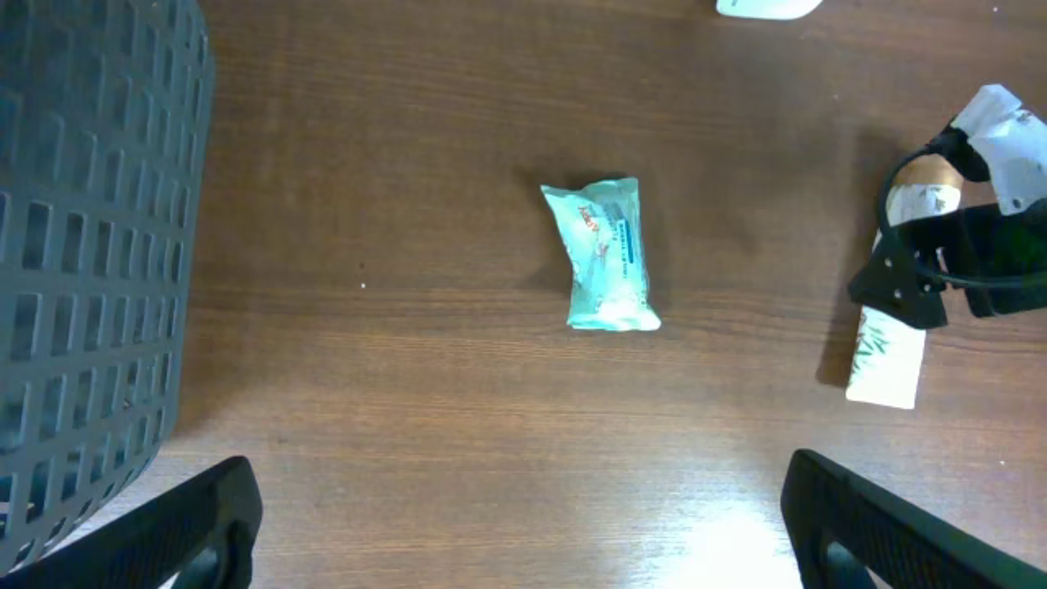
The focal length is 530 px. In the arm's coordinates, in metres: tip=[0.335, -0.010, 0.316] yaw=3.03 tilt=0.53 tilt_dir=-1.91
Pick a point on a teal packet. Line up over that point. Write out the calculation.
Teal packet: at (594, 211)
Spot straight below the gripper: (468, 361)
Gap right in the picture ≈ 0.091 m
Gap up in the picture ≈ 0.115 m
Picture right, in the arm's axes = (cos(yaw), sin(yaw)) = (cos(3.03), sin(3.03)) = (-0.994, 0.111)
Picture up, in the arm's axes = (-sin(yaw), cos(yaw)) = (-0.111, -0.994)
Move = gap right * picture right + gap up * picture up = 0.091 * (-0.994, 0.111) + 0.115 * (-0.111, -0.994) = (-0.103, -0.104) m
New position = tip + move = (0.335, -0.010) + (-0.103, -0.104) = (0.232, -0.114) m
Length of the move = sqrt((-0.103)^2 + (-0.104)^2) = 0.146 m
Already lined up (within 0.02 m)? 0.146 >= 0.02, so no
